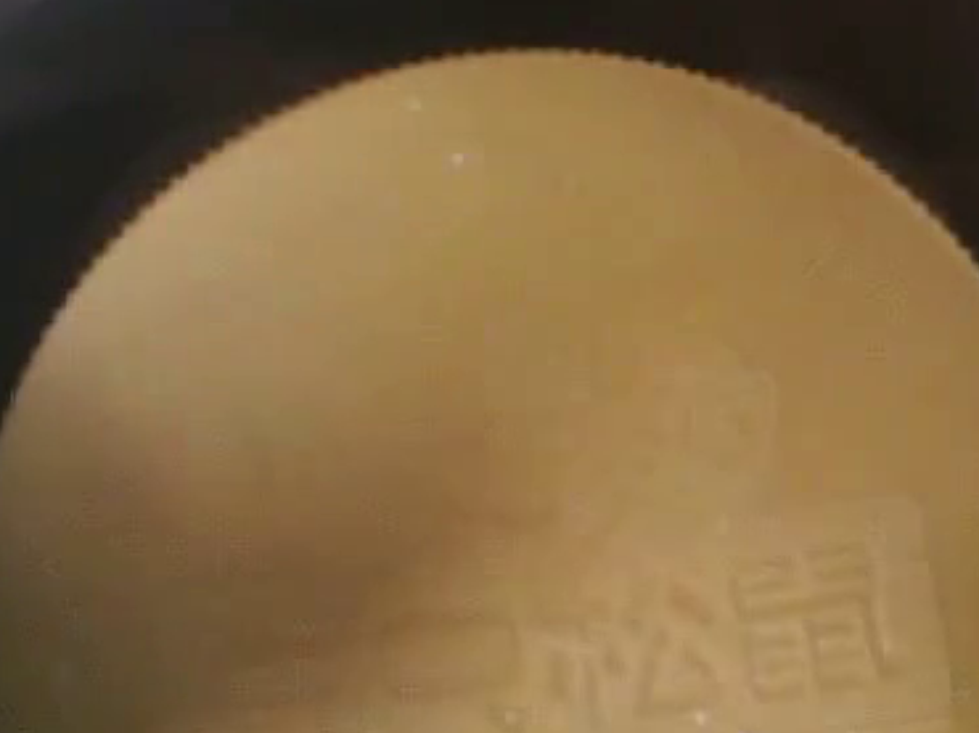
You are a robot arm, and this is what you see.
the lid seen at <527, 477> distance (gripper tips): 2 centimetres.
